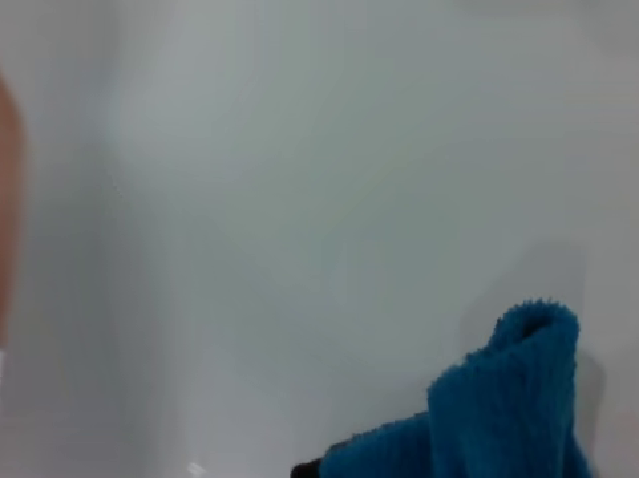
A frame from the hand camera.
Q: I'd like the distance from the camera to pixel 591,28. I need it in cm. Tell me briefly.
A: Along the camera's viewing axis, pixel 591,28 is 25.8 cm out.
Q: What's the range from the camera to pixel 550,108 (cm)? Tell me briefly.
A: Relative to the camera, pixel 550,108 sits at a depth of 25.0 cm.
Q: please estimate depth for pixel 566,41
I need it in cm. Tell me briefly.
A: Measured from the camera, pixel 566,41 is 25.8 cm away.
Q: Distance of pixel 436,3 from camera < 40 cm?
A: yep
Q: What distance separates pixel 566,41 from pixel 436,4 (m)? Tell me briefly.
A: Measured point to point, pixel 566,41 and pixel 436,4 are 0.044 m apart.
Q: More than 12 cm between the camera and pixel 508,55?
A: yep
